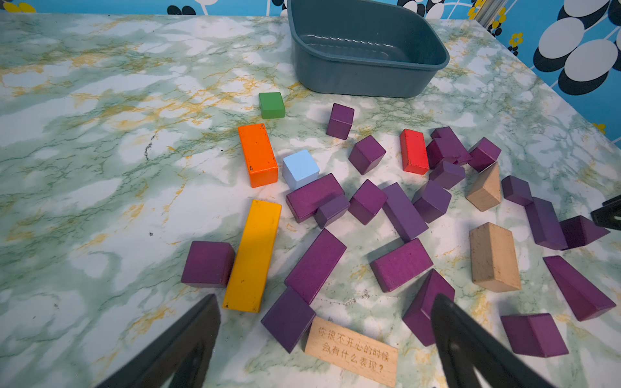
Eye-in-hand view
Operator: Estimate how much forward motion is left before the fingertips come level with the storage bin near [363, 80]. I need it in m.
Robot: Around 0.282 meters.
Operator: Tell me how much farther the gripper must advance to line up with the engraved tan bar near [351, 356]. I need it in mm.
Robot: Around 33 millimeters.
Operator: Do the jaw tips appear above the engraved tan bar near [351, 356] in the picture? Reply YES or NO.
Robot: YES.
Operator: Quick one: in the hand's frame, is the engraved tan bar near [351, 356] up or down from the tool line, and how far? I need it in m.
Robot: Down 0.106 meters.
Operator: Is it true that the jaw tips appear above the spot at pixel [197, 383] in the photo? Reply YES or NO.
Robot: YES.
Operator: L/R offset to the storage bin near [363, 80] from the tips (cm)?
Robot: Right 6.1 centimeters.
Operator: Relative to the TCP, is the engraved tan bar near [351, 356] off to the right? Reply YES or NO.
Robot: YES.
